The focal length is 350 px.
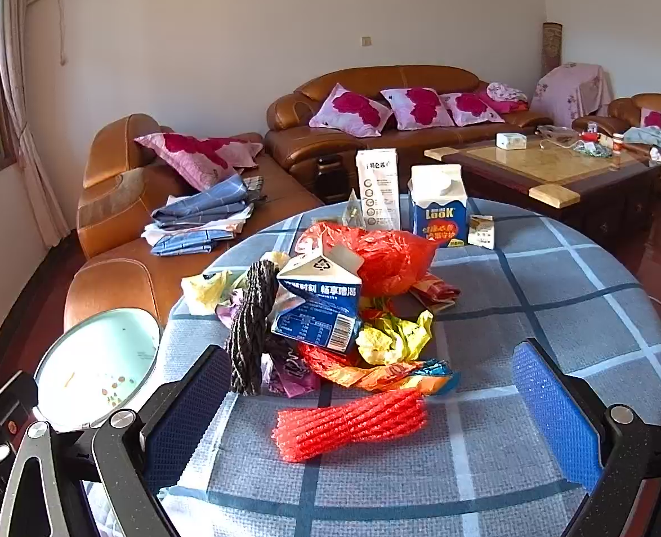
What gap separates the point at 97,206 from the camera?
113.8cm

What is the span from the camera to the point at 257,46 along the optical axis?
89.85 inches

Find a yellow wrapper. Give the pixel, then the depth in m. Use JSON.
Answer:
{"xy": [395, 337], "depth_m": 0.282}

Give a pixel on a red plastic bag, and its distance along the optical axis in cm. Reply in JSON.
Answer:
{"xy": [389, 255], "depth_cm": 31.1}

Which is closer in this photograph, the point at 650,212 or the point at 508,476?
the point at 508,476

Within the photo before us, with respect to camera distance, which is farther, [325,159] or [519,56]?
[519,56]

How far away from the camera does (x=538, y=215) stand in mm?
491

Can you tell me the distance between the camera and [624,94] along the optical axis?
234.6 cm

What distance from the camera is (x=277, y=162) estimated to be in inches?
79.37

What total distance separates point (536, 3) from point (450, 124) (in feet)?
8.854

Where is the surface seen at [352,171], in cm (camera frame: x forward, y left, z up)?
(199.9, -12.6, 57.2)

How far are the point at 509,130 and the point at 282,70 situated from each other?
6.017 feet

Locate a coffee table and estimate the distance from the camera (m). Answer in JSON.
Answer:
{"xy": [548, 171], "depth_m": 1.155}

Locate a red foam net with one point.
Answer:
[349, 424]

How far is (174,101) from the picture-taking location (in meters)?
2.262

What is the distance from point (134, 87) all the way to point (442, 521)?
9.542 feet

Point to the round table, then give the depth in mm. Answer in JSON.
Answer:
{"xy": [569, 305], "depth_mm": 316}

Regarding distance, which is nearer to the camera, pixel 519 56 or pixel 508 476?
pixel 508 476

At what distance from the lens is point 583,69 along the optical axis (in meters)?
2.554

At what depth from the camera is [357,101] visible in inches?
88.05

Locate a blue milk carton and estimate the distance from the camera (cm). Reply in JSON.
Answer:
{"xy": [319, 305], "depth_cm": 28.9}

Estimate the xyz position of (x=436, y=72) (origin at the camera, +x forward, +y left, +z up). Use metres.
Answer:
(2.546, -0.880, 1.678)

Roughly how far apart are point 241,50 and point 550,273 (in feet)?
8.920
